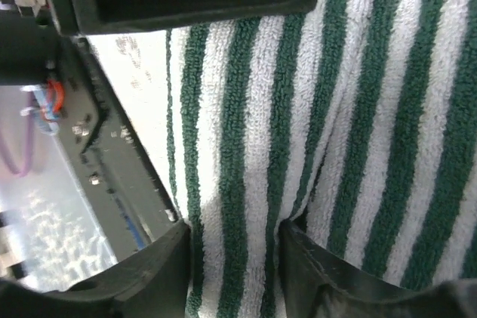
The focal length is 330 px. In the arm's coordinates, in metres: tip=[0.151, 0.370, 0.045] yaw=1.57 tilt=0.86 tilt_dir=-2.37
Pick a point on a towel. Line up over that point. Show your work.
Towel: at (358, 120)
Where the gripper would land: (235, 223)
Error right in the picture ≈ 0.042 m
Error up in the picture ≈ 0.047 m
Picture right, in the arm's axes = (cos(yaw), sin(yaw)) = (cos(1.57), sin(1.57)) = (0.001, 1.000)
Picture up, in the arm's axes = (-sin(yaw), cos(yaw)) = (-1.000, 0.001)
Move = error right × picture right + error up × picture up = 0.042 × (0.001, 1.000) + 0.047 × (-1.000, 0.001) = (-0.047, 0.042) m
Goal = tip + move = (0.151, 0.370) + (-0.047, 0.042) = (0.104, 0.412) m
Distance to move = √((-0.047)² + 0.042²) = 0.063 m
Already lined up (within 0.02 m)? 0.063 ≥ 0.02, so no
